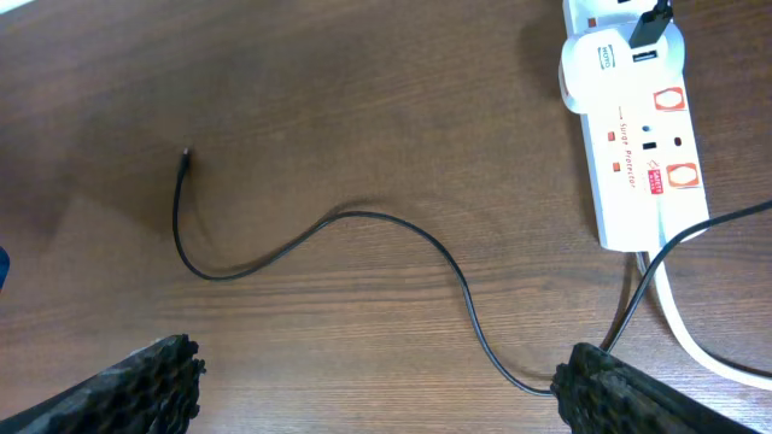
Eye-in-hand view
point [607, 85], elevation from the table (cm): 6
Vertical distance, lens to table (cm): 33
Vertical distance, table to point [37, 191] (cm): 0
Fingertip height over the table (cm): 24
